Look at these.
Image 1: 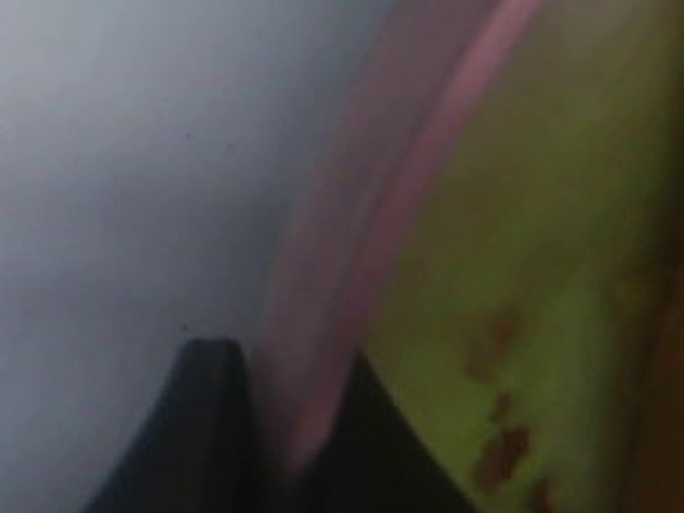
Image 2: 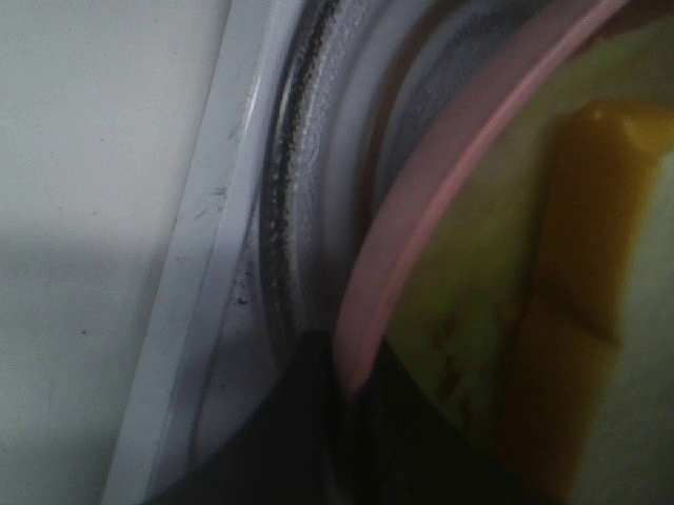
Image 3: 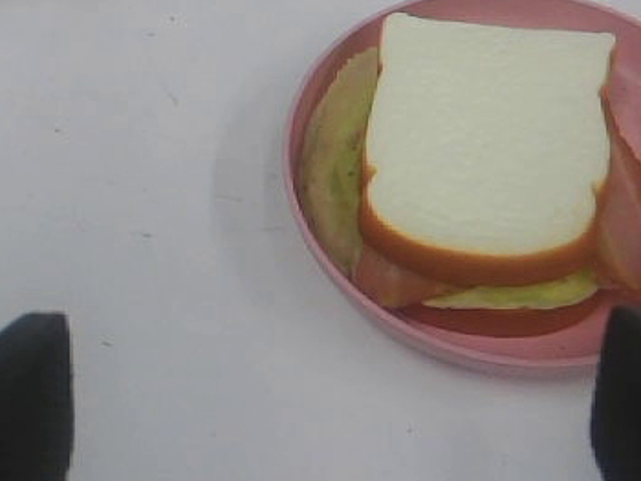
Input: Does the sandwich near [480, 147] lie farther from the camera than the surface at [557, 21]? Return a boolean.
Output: false
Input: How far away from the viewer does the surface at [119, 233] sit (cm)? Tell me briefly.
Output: It's 42.3 centimeters away.
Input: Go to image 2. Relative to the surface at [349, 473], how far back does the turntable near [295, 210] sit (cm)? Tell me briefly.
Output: 3.7 centimeters farther.
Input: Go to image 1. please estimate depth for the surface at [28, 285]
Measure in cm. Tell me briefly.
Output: Estimated at 20.6 centimeters.
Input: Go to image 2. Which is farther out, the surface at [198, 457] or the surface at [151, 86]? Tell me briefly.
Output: Probably the surface at [151, 86].
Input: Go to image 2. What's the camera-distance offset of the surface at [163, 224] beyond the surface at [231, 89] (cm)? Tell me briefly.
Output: Just about 2.9 centimeters.
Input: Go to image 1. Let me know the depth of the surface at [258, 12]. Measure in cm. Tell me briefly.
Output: 21.2 centimeters from the camera.
